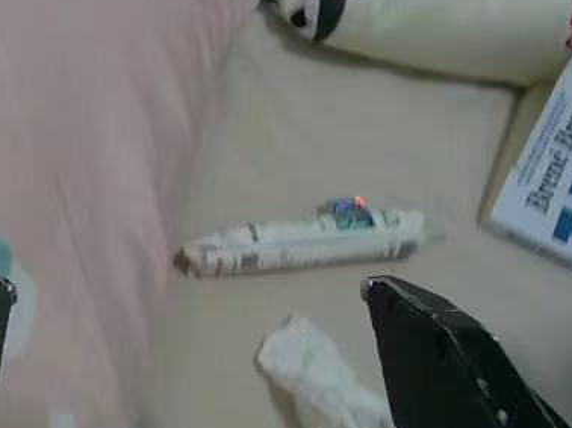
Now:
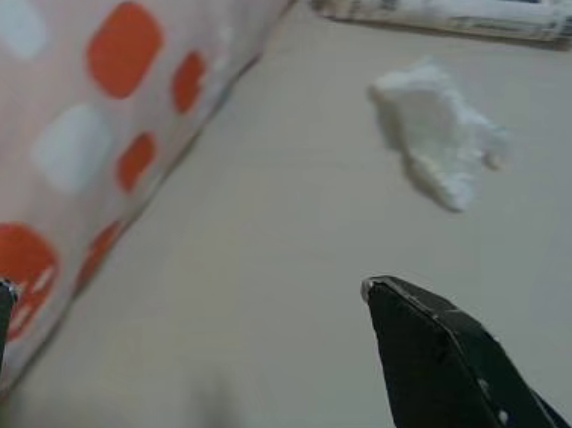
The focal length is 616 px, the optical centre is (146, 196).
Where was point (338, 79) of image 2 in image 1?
[224, 364]
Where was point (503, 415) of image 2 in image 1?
on the gripper
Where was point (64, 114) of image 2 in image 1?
out of view
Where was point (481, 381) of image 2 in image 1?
on the gripper
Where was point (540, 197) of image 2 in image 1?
out of view
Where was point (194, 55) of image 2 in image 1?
out of view
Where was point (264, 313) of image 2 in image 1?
out of view
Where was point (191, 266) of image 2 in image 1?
out of view
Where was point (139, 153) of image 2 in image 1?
out of view
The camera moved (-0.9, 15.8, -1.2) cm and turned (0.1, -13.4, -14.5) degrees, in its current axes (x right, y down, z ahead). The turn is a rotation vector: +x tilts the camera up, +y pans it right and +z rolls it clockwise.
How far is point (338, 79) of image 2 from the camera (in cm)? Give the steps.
Match in image 1: (224, 364)
Lens distortion: small
With the camera's turn undone = (224, 364) rotated by (-0.1, 13.4, 14.5) degrees = (328, 407)
Shift in y = 407 − 79 = 328 px
Pixels from centre = 407 − 196 = 211 px
Depth = (focal length × move down − pixels from centre × move ahead) ÷ shift = (616 × 15.8 − 211 × (-1.2)) ÷ 328 = (9732.8 − (-253.2)) ÷ 328 = 9986 ÷ 328 = 30.4 cm
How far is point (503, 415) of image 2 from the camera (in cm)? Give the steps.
Match in image 1: it moves with the camera, so can't triangulate
Depth by eye ≈ 7.2 cm
